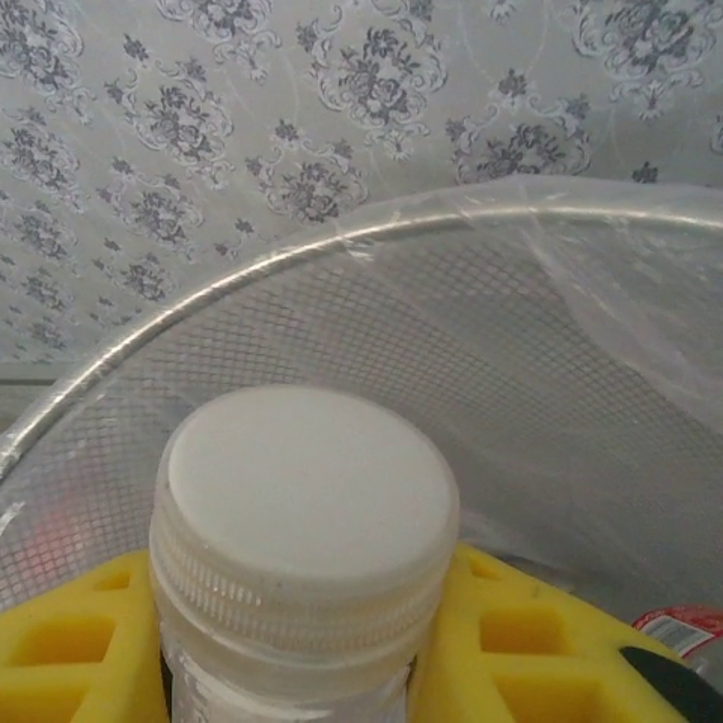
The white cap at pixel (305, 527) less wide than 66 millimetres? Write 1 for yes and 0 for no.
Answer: 1
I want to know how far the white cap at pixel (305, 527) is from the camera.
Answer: Approximately 65 millimetres
